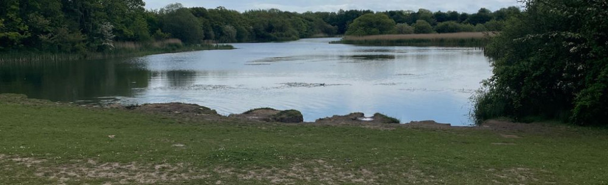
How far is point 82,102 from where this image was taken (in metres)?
23.3

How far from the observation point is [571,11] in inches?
607

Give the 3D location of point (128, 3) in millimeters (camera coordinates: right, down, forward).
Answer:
(-24152, -12306, 75938)

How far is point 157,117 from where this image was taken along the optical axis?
1563cm

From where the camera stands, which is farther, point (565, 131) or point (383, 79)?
point (383, 79)

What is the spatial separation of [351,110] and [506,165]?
12.6 meters

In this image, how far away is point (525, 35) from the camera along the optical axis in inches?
722

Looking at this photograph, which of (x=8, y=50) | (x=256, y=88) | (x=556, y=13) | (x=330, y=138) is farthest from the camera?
(x=8, y=50)

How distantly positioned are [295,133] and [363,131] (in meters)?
1.74

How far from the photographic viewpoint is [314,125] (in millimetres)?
15438

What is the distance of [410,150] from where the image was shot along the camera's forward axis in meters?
10.9

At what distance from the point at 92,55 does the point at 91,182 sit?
56756mm

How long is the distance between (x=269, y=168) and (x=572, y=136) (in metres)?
8.43

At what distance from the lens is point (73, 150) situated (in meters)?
9.83

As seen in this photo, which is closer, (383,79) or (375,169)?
(375,169)

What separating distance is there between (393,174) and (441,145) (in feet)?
11.0

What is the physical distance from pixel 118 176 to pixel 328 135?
6.01m

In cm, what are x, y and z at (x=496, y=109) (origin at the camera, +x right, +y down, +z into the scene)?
(657, 58, 1883)

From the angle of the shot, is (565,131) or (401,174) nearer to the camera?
(401,174)

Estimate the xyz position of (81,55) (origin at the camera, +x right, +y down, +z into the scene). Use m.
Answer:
(-23.76, -3.96, 58.81)

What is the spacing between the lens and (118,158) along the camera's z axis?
941 cm

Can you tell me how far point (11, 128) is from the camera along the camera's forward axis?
39.4 feet

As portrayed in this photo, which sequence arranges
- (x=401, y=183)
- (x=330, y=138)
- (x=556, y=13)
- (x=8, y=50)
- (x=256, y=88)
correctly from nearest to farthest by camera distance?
(x=401, y=183)
(x=330, y=138)
(x=556, y=13)
(x=256, y=88)
(x=8, y=50)
